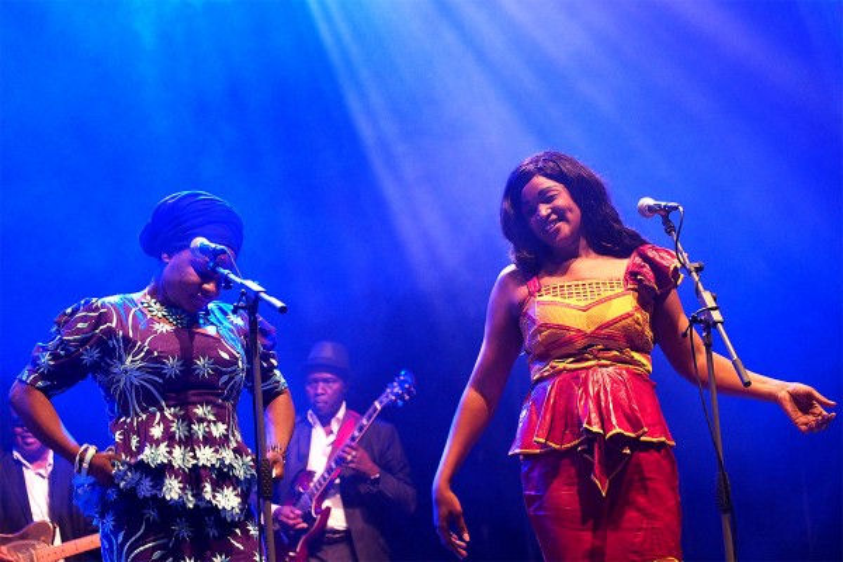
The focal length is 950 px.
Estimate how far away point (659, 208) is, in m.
3.158
